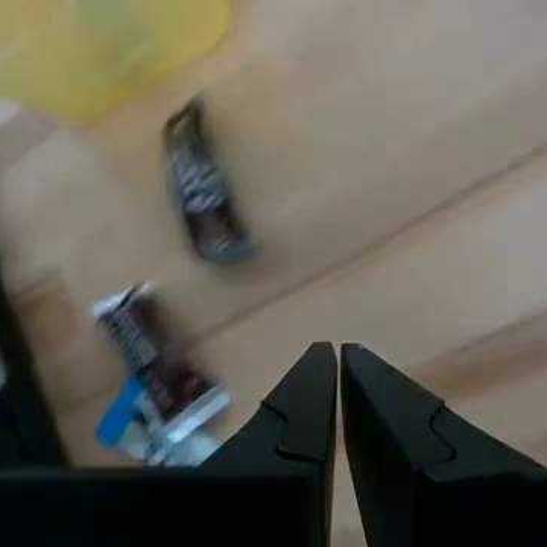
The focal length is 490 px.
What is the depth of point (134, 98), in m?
0.251
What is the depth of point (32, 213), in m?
0.262
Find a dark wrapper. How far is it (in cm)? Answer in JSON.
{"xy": [186, 400], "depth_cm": 21.8}
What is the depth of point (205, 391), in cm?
22.0
